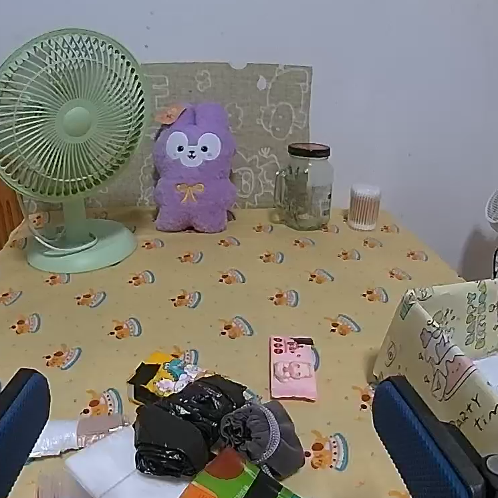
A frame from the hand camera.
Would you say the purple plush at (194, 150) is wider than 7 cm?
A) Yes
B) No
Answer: A
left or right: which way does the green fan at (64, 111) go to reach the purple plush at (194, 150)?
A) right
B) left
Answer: A
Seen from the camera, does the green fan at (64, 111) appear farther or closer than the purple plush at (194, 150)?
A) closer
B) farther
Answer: A
